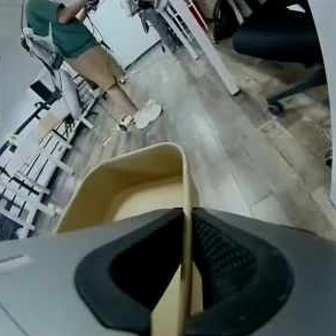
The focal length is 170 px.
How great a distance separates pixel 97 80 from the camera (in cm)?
117.5

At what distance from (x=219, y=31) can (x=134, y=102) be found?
1.441 metres

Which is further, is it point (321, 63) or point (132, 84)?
point (132, 84)

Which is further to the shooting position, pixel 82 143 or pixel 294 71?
pixel 82 143

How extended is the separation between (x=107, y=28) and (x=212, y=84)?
5.039 m

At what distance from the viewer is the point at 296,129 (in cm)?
57.3

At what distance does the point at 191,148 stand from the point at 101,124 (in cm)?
223.3

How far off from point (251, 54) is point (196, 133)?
648 mm

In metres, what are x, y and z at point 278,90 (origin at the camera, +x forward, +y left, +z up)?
(0.721, -0.575, 0.383)

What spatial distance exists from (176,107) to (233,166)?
82.7 centimetres

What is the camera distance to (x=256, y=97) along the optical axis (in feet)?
2.649

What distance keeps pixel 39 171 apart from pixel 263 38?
3489 millimetres

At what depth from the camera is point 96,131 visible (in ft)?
8.858

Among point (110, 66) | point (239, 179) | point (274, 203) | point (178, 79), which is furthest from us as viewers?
point (178, 79)

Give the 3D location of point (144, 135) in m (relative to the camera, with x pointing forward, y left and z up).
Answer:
(1.453, 0.209, 0.269)

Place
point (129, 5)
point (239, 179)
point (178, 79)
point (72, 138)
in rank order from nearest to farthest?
point (239, 179), point (178, 79), point (129, 5), point (72, 138)

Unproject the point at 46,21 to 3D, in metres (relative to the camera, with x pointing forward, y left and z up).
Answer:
(0.781, 0.883, 0.927)

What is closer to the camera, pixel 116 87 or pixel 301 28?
pixel 301 28

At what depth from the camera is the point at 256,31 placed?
1.047ft

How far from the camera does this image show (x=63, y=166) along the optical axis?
2181 mm

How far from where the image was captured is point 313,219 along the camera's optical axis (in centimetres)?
42.1

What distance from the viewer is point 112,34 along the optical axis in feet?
13.690

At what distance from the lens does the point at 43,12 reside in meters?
0.720
